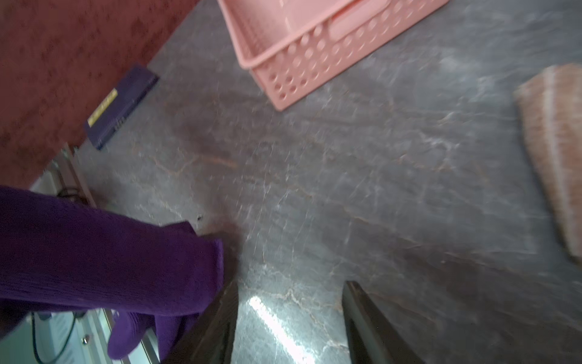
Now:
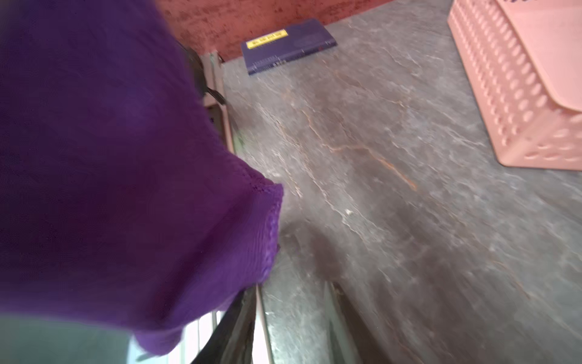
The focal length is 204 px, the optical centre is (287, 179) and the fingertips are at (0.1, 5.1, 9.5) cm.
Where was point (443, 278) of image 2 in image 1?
[264, 222]
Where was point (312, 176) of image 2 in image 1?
[168, 207]
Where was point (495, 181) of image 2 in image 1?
[281, 125]
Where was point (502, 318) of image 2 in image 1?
[299, 223]
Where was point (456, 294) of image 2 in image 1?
[273, 227]
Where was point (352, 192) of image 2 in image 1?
[198, 199]
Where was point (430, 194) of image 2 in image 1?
[246, 164]
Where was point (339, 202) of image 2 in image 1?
[191, 214]
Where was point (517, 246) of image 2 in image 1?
[300, 165]
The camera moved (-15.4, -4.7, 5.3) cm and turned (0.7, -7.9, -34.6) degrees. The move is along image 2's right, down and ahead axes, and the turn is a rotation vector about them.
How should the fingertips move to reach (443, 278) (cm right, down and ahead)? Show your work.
Same point in image 1: (264, 222)
Lens distortion: small
Corrected for the turn = (264, 222) rotated by (-0.7, 7.9, 34.6) degrees = (270, 212)
Disparity in x = 270 - 443 = -173 px
Pixels from centre = 270 - 287 = -17 px
Depth = (focal length × move right - pixels from centre × move ahead) / disparity = (204 × (-15.4) - (-17) × 5.3) / (-173) = (-3141.6 - (-90.1)) / (-173) = -3051.5 / (-173) = 17.6 cm
Right of the camera ≈ 13.5 cm
Down from the camera ≈ 8.0 cm
From the fingertips = (right, down, depth) - fingertips = (13.5, 8.0, 17.6) - (0.1, 5.1, 9.5) = (13.4, 2.9, 8.1) cm
Would the fingertips close on that exact spot? no
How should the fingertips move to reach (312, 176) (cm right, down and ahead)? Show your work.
Same point in image 1: (168, 207)
Lens distortion: small
Corrected for the turn = (168, 207) rotated by (-0.7, 7.9, 34.6) degrees = (206, 148)
Disparity in x = 206 - 312 = -106 px
Pixels from centre = 206 - 287 = -81 px
Depth = (focal length × move right - pixels from centre × move ahead) / disparity = (204 × (-15.4) - (-81) × 5.3) / (-106) = (-3141.6 - (-429.3)) / (-106) = -2712.3 / (-106) = 25.6 cm
Right of the camera = (x - centre x) × depth / focal length = (312 - 287) × 25.6 / 204 = 3.1 cm
Down from the camera = (y - centre y) × depth / focal length = (176 - 179) × 25.6 / 204 = -0.4 cm
From the fingertips = (right, down, depth) - fingertips = (3.1, -0.4, 25.6) - (0.1, 5.1, 9.5) = (3.0, -5.5, 16.1) cm
Would the fingertips close on that exact spot? no
